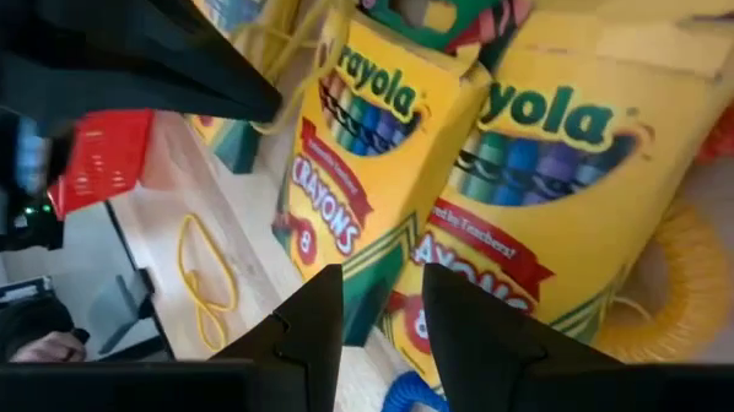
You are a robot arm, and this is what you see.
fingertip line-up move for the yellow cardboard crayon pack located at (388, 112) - 2 mm right; 42 mm up
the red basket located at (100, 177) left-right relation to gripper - Left
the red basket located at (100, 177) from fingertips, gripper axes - 189 mm left; 23 mm down; 183 mm forward
